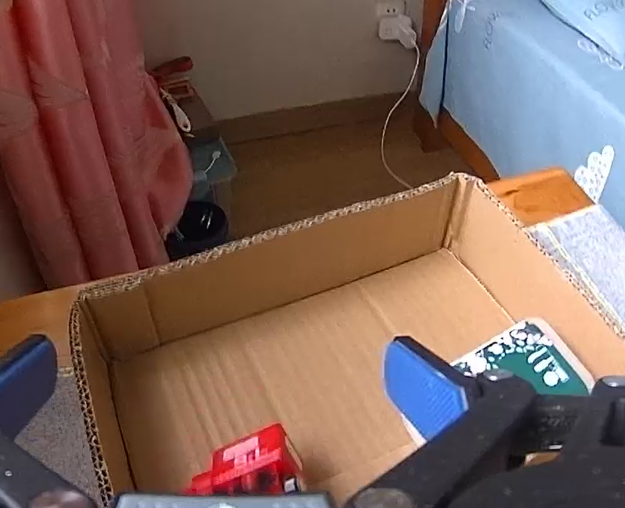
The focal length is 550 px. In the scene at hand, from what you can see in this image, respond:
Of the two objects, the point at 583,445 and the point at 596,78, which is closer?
the point at 583,445

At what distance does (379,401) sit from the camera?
30.1 centimetres

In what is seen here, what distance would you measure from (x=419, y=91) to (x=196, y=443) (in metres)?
1.252

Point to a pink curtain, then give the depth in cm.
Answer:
(50, 48), 48.9 cm

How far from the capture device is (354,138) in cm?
144.6

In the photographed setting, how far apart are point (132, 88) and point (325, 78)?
66.9 cm

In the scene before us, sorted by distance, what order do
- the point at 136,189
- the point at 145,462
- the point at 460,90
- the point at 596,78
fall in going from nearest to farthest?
the point at 145,462, the point at 136,189, the point at 596,78, the point at 460,90

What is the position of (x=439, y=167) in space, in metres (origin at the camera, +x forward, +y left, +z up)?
(1.357, -0.322, 0.210)

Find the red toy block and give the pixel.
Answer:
(250, 467)

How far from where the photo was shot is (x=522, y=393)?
0.311ft

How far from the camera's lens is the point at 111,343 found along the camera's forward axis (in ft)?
0.974

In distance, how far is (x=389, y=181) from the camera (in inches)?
52.63

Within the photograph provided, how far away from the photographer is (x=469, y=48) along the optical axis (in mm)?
1114

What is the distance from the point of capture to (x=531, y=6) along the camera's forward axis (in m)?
1.054

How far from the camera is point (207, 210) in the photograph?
1092 mm

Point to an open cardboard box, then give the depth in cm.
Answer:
(302, 226), 31.0 cm

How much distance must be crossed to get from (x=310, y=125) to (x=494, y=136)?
1.766 ft

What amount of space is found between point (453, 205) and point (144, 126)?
0.751 meters

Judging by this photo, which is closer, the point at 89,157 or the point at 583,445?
the point at 583,445

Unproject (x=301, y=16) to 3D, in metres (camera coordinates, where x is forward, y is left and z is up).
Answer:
(1.268, 0.014, 0.576)
